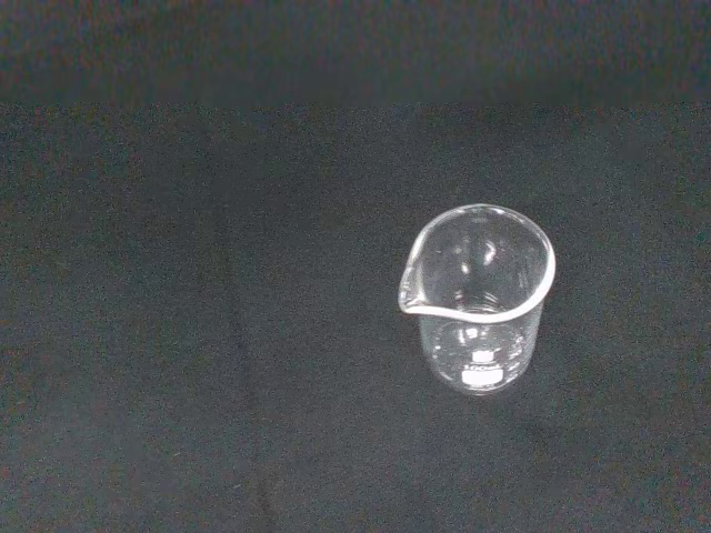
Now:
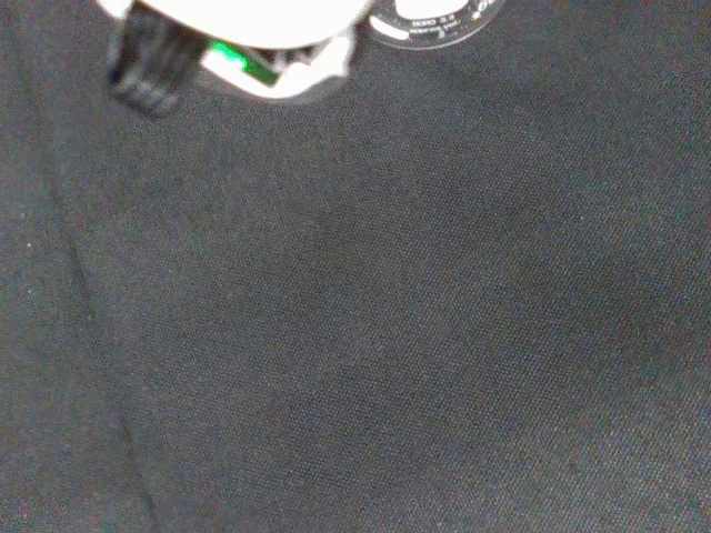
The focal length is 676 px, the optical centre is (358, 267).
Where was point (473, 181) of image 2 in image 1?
[506, 468]
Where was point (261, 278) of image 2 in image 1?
[378, 514]
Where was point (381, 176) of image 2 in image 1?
[452, 458]
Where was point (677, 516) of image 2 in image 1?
out of view
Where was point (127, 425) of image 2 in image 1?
out of view
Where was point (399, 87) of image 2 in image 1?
[465, 406]
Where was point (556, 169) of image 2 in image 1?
[554, 467]
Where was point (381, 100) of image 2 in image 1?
[454, 412]
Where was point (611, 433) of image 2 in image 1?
out of view
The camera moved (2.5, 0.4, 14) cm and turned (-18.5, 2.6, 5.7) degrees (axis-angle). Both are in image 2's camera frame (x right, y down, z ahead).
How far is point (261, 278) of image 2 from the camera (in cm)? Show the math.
In image 1: (378, 514)
Lens distortion: small
With the camera's turn undone = (378, 514) rotated by (18.5, -2.6, -5.7) degrees = (359, 284)
Parallax in x = 359 - 261 = 98 px
Pixels from centre = 359 - 358 = 1 px
Depth = (focal length * move right - pixels from centre * move ahead) / parallax = (676 * 2.5 - 1 * 14) / 98 = (1690 - 14) / 98 = 1676 / 98 = 17.1 cm
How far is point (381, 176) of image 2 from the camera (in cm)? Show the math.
In image 1: (452, 458)
Lens distortion: small
With the camera's turn undone = (452, 458) rotated by (18.5, -2.6, -5.7) degrees = (425, 226)
Parallax in y = 226 - 176 = 50 px
Pixels from centre = 226 - 267 = -41 px
Depth = (focal length * move down - pixels from centre * move ahead) / parallax = (676 * 0.4 - (-41) * 14) / 50 = (270.4 - (-574)) / 50 = 844.4 / 50 = 16.9 cm
